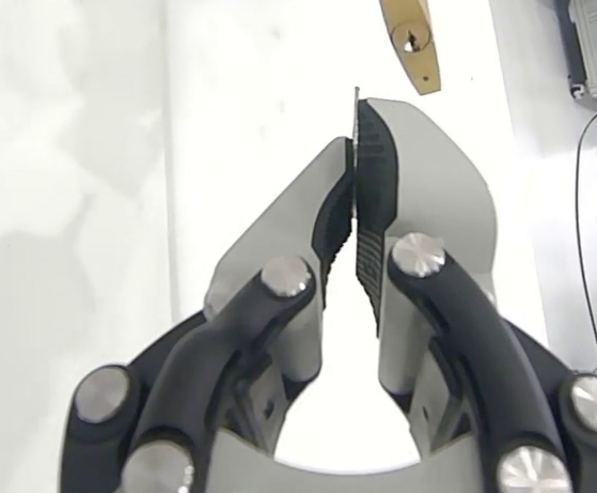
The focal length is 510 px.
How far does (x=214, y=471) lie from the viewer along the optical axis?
7.0 cm

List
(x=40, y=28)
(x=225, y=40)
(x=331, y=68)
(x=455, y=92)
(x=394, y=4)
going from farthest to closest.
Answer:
(x=455, y=92), (x=331, y=68), (x=225, y=40), (x=40, y=28), (x=394, y=4)

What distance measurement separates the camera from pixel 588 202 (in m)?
2.820

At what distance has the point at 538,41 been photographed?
8.274 ft

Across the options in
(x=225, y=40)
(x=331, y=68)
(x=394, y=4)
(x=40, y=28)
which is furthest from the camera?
(x=331, y=68)

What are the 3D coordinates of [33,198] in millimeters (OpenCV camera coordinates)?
(-113, -21, 223)

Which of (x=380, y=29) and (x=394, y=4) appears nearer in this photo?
(x=394, y=4)

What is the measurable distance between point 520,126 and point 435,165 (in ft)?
8.160

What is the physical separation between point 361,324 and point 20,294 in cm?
20.8

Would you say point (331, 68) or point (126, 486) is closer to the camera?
point (126, 486)

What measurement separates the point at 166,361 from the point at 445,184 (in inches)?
2.24

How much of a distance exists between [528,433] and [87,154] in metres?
0.222

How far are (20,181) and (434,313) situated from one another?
0.201 m

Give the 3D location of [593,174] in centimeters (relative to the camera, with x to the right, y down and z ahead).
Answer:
(179.3, -41.6, 292.1)

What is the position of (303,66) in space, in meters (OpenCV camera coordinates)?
(0.006, -0.120, 0.327)

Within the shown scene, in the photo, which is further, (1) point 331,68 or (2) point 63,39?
(1) point 331,68

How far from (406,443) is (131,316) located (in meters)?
0.223

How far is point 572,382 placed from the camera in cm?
7.3

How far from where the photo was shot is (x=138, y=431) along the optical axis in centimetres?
7.2

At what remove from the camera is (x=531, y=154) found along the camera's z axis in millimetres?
2344

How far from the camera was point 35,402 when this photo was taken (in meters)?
0.226

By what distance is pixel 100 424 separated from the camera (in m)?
0.075

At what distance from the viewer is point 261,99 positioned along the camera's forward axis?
30.3cm
